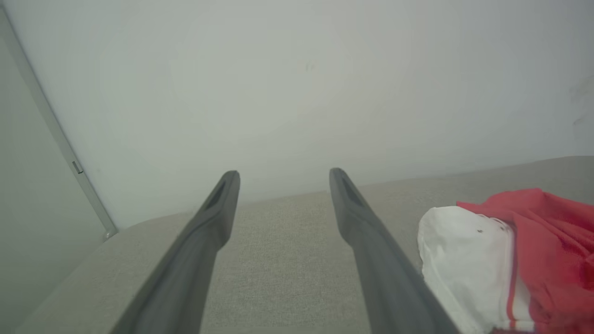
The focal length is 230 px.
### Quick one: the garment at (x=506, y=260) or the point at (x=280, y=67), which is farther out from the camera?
the point at (x=280, y=67)

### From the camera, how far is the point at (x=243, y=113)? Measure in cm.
57.3 centimetres

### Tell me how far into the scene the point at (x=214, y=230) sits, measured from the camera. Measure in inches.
3.0 inches

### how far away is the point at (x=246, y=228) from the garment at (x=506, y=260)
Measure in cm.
34.0 centimetres

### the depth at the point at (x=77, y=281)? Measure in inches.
13.2 inches

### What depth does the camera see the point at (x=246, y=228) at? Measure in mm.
393 millimetres

